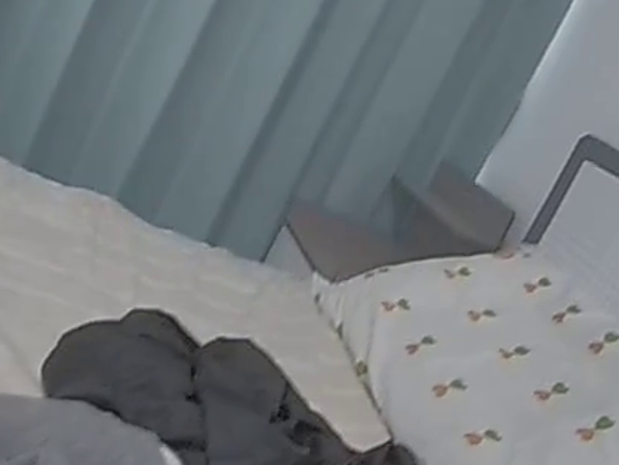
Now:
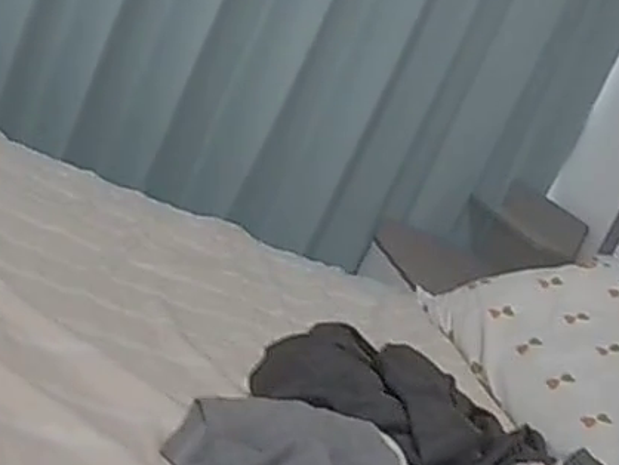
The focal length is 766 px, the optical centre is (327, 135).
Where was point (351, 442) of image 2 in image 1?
[119, 457]
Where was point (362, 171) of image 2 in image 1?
[270, 146]
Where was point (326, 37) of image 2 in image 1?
out of view
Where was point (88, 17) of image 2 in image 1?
out of view
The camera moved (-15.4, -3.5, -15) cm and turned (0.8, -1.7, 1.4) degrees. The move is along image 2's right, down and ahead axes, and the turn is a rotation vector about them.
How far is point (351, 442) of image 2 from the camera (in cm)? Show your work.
Match in image 1: (119, 457)
Lens distortion: too large to triangulate
Estimated depth ≈ 65.7 cm
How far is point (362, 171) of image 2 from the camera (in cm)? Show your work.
Match in image 1: (270, 146)
Lens distortion: small
With the camera's turn undone = (270, 146) rotated by (-0.8, 1.7, -1.4) degrees = (293, 158)
Parallax in x = 293 - 362 = -69 px
Pixels from centre = 293 - 327 = -34 px
Depth = (focal length × move right - pixels from centre × move ahead) / parallax = (766 × (-15.4) - (-34) × (-15)) / (-69) = (-11796.4 - 510) / (-69) = -12306.4 / (-69) = 178.4 cm
